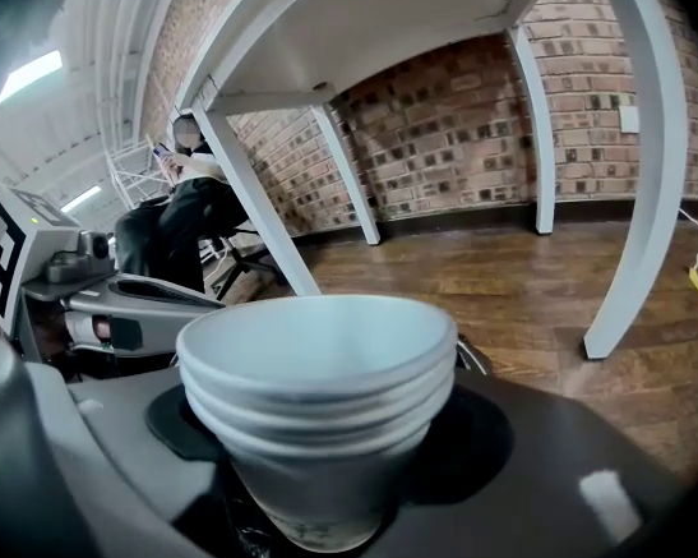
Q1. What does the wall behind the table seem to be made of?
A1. Bricks

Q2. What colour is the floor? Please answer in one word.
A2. Brown

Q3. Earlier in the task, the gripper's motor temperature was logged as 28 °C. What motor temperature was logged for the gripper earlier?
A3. The gripper's motor temperature was logged as 28 °C.

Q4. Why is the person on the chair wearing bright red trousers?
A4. The trousers are black, not red.

Q5. Need depth of pixel (318, 279) from the camera.
A5. 0.832 m

Q6. the seated person located at (194, 206) or pixel (300, 153) nearer to camera
A6. the seated person located at (194, 206)

Q7. Distance of pixel (236, 156) from the lens?
A7. 0.330 m

